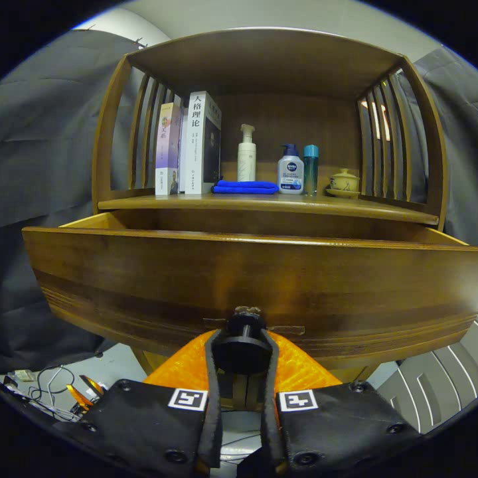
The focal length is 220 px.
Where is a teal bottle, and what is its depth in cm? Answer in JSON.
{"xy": [311, 169], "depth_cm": 46.1}
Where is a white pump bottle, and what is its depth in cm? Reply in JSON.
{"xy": [247, 156], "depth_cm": 46.2}
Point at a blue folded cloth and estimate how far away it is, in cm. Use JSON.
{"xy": [245, 188], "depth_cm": 43.1}
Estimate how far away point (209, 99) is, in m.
0.37
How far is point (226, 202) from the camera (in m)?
0.27
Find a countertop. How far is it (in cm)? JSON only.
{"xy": [382, 209], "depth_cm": 24.6}
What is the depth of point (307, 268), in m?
0.14
